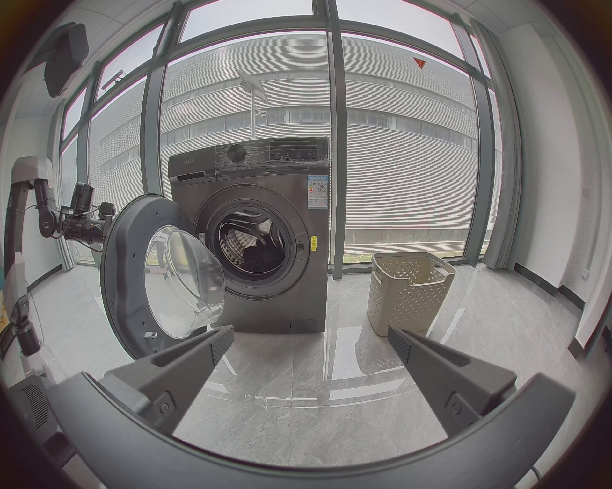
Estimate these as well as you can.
Distance, pixel column 274, row 144 to pixel column 451, row 176? Answer in metres. 1.464 m.
Please estimate how far pixel column 351, row 391 lies from pixel column 366, row 287. Answer in metres. 0.717 m.
0.9 m — is pixel column 259, row 389 closer than that to the camera? (yes/no) Yes.
How far does the camera sit from pixel column 317, row 322? Answer in metres. 0.707 m.
Can you estimate how far pixel column 317, row 322 is from pixel column 259, row 389? Answer in metres. 0.369 m.
